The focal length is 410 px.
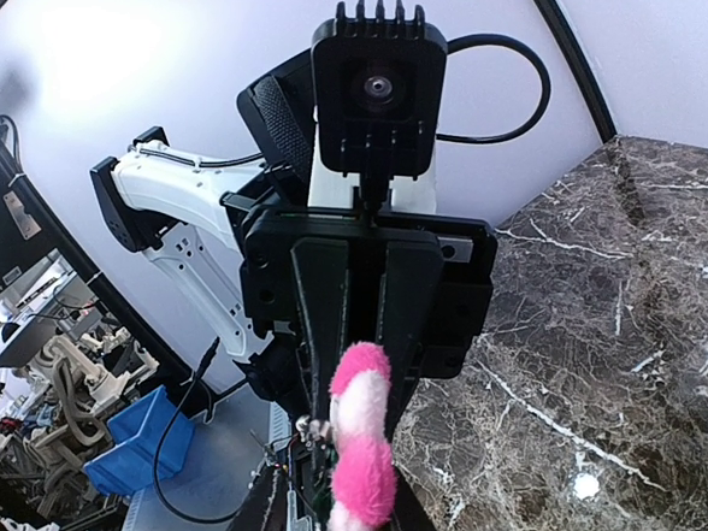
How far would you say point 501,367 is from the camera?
0.453 m

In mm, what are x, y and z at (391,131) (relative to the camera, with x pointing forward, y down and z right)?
(117, -39, 11)

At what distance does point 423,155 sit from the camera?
0.123 metres

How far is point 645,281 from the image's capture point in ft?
1.329

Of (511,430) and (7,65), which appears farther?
(7,65)

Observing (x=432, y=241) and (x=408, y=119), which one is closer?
(x=408, y=119)

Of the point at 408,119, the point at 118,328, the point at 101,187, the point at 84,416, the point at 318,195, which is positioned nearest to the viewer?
the point at 408,119

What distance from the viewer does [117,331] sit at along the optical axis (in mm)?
1129

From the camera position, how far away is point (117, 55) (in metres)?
0.559

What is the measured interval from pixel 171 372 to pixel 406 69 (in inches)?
32.24

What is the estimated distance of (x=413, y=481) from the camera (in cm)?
39.3

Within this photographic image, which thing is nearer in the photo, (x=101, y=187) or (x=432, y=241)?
(x=432, y=241)

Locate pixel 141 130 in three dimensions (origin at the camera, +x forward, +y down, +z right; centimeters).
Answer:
(61.0, -23.1, -35.8)

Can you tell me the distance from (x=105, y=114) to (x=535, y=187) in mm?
809

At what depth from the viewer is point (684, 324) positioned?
32.7 centimetres

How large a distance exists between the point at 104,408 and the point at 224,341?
965 mm

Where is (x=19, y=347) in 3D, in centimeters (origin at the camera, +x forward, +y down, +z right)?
(74.6, 19.4, -79.7)

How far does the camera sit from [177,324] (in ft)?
2.426

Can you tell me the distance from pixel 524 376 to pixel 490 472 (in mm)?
119

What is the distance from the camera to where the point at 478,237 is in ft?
0.524

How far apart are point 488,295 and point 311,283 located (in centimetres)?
7.5

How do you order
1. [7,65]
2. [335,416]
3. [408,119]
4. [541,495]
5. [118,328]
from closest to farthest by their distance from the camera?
[335,416] → [408,119] → [541,495] → [7,65] → [118,328]

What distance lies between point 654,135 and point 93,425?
2.882m
